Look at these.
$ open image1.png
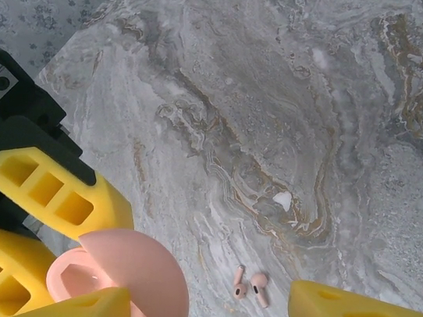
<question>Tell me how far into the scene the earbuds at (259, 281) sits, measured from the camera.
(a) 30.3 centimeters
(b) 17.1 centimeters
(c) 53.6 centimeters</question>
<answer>a</answer>
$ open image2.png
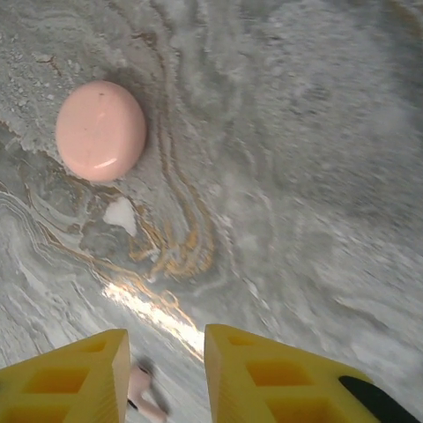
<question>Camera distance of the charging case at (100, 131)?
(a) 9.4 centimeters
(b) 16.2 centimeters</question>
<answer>b</answer>
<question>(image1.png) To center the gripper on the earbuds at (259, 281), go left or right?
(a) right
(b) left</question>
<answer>a</answer>
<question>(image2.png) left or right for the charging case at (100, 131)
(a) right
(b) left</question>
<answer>b</answer>
